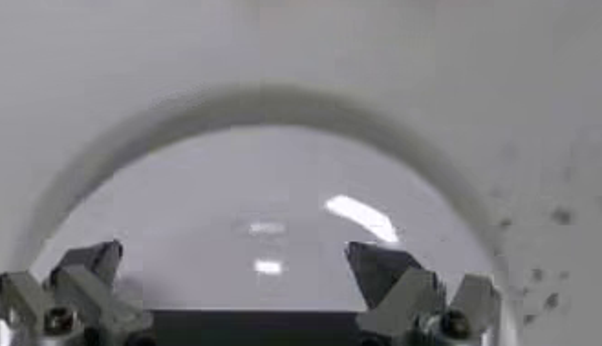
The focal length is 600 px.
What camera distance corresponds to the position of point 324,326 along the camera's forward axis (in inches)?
6.59

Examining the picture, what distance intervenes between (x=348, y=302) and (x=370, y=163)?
0.093 meters

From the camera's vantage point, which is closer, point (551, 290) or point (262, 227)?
point (262, 227)

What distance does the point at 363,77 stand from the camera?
39.2 centimetres

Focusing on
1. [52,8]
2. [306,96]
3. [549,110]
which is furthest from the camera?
[549,110]

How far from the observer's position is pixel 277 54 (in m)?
0.377

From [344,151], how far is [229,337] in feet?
0.719

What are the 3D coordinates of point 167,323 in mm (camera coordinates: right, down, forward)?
(-36, 40, 162)

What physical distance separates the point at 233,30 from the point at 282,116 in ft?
0.206

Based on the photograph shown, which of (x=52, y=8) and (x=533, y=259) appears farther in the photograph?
(x=533, y=259)

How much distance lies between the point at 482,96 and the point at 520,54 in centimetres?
3.8

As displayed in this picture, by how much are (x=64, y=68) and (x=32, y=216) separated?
0.307 ft

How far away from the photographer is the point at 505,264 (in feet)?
1.408

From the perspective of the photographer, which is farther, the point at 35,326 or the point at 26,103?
the point at 26,103

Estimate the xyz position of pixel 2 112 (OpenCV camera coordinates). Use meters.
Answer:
(-0.182, -0.036, 0.342)

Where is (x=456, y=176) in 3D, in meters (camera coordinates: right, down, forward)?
(0.099, 0.001, 0.414)

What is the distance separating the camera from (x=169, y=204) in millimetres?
355

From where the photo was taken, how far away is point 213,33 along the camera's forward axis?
14.43 inches

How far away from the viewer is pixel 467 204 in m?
0.418

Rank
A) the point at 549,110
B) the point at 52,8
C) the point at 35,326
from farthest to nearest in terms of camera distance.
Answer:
the point at 549,110, the point at 52,8, the point at 35,326

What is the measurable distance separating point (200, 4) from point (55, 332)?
0.264 metres

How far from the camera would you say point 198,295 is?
1.236 ft

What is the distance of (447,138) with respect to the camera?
1.343 ft
